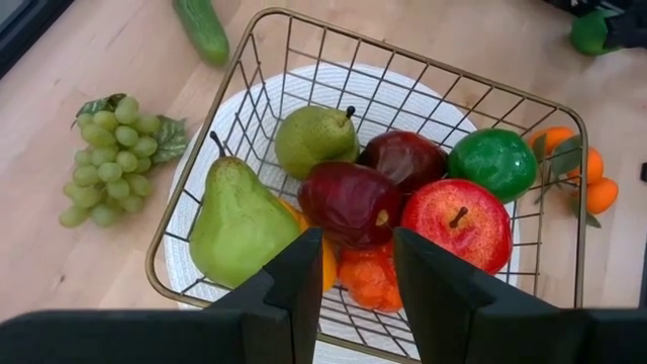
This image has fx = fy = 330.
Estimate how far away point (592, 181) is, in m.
0.350
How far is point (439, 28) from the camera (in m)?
0.427
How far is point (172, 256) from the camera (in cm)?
30.6
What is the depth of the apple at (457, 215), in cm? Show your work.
True size ≈ 7.3 cm
Opposite edges: (415, 192), (512, 244)
Size in pixels = √((512 - 415)² + (244 - 192)²) = 110 px
Distance = focal length × true size / size in pixels = 330 × 7.3 / 110 = 21.9 cm
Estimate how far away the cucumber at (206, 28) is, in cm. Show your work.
True size ≈ 3.5 cm
Opposite edges: (189, 37), (218, 22)
Size in pixels = √((218 - 189)² + (37 - 22)²) = 33 px
Distance = focal length × true size / size in pixels = 330 × 3.5 / 33 = 35.0 cm
